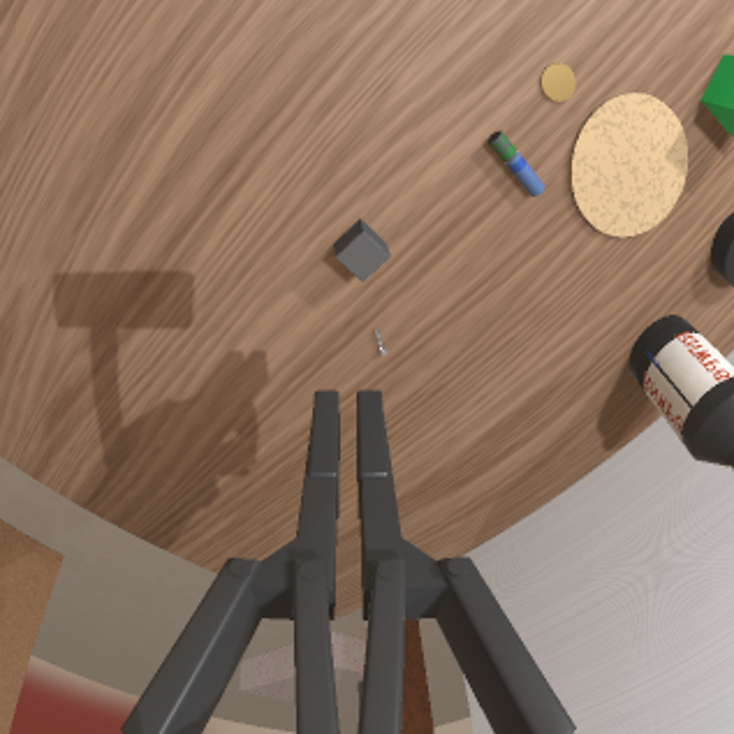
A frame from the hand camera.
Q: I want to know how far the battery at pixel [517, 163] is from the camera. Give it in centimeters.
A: 24.3 cm
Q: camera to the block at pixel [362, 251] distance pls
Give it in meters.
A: 0.256 m
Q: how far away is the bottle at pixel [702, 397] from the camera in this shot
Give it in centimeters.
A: 27.1 cm
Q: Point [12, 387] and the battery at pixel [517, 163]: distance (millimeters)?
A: 404 mm
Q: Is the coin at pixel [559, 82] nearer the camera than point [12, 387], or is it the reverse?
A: The coin at pixel [559, 82]
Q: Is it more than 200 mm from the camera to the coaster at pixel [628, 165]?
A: Yep
